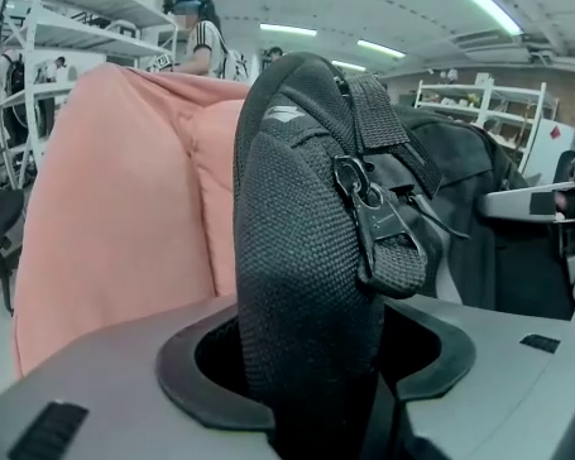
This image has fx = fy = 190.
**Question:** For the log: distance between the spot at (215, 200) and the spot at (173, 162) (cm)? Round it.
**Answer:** It comes to 5 cm.

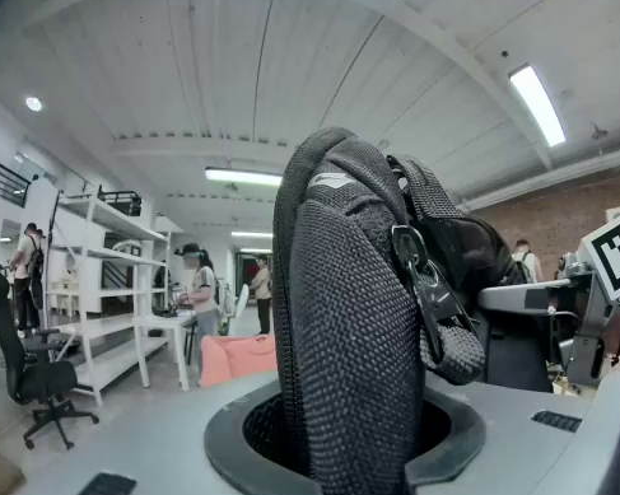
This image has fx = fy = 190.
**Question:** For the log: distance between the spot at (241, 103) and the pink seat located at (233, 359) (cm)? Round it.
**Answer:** It comes to 226 cm.

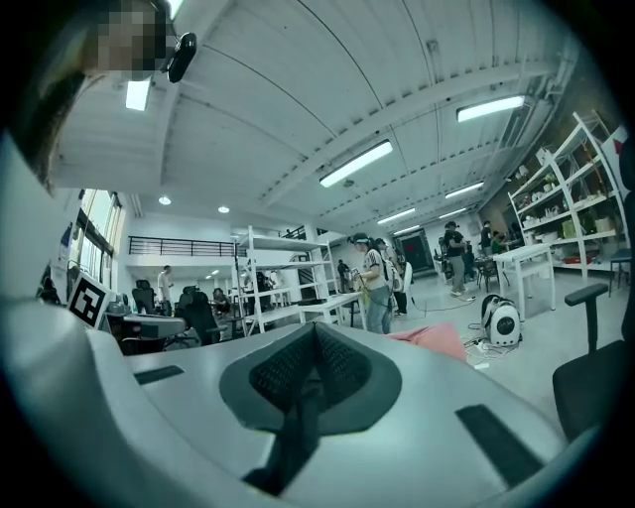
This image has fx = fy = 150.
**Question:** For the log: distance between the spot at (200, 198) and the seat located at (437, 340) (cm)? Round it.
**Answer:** It comes to 367 cm.

